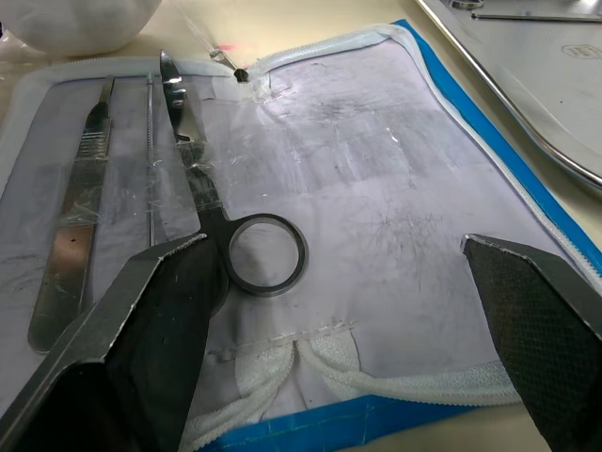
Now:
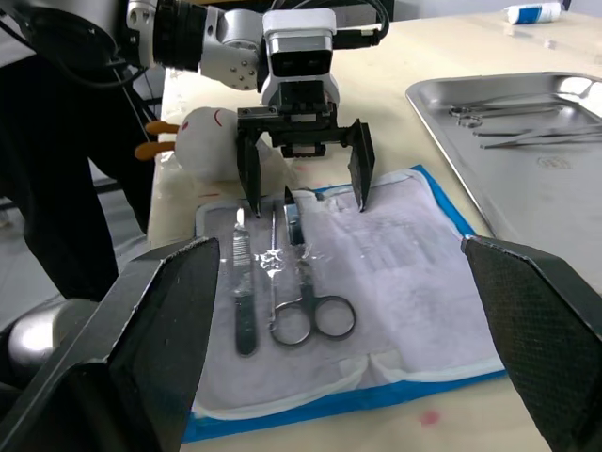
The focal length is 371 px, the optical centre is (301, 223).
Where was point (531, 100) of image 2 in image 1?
out of view
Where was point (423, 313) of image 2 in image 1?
[403, 262]
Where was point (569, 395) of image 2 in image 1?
on the gripper
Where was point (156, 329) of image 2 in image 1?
on the gripper
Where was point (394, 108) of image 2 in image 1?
out of view
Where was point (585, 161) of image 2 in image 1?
out of view
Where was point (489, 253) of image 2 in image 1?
on the gripper
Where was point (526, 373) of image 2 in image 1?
on the gripper
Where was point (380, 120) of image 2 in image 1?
out of view
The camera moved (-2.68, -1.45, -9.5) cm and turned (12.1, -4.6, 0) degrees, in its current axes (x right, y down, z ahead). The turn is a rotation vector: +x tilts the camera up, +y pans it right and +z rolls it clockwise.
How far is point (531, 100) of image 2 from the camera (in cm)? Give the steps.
Match in image 1: out of view, so can't triangulate
Estimated depth ≈ 40.7 cm
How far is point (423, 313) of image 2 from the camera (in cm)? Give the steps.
Match in image 1: (403, 262)
Lens distortion: small
With the camera's turn undone = (403, 262) rotated by (-12.1, 4.6, 0) degrees = (442, 347)
Disparity in y = 347 - 313 = 34 px
Pixels from centre = 347 - 223 = 124 px
Depth = (focal length * move down - pixels from centre * move ahead) / disparity = (371 * (-1.45) - 124 * (-9.5)) / 34 = (-537.95 - (-1178)) / 34 = 640.05 / 34 = 18.8 cm
